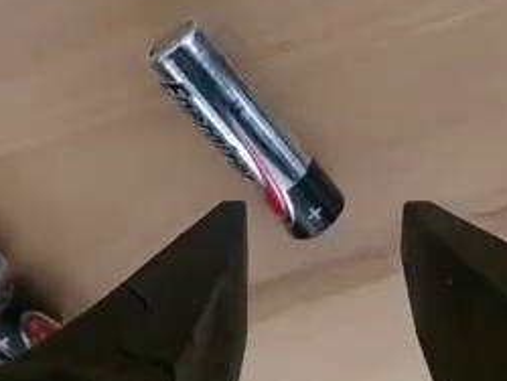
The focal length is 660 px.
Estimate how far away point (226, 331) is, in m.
0.09
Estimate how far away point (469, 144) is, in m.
0.14
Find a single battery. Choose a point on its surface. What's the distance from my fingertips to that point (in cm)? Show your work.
Where the fingertips would meet: pixel (324, 232), depth ≈ 11.0 cm
Single battery: pixel (242, 132), depth ≈ 12.4 cm
Ahead = object depth − fingertip depth = 12.4 − 11.0 = 1.4 cm
Right of the fingertips ≈ -1.4 cm
Down from the fingertips ≈ -1.6 cm
Straight-line distance = √(ahead² + right² + down²) = √(1.4² + (-1.4)² + (-1.6)²) = 2.5 cm
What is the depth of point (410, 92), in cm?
13.7
